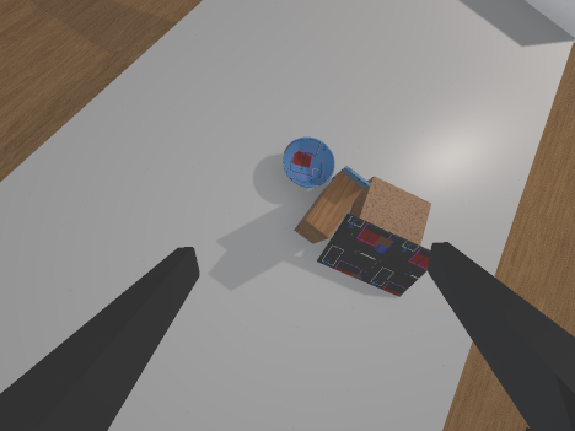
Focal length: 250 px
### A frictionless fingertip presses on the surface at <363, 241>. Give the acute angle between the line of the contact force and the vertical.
49°

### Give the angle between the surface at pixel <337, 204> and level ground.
0°

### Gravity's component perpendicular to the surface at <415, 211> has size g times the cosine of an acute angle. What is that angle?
0°

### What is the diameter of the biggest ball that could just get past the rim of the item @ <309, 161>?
9.2 cm

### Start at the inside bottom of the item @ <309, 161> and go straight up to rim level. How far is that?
3.7 cm

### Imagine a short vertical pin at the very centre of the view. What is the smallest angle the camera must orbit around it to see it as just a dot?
12°

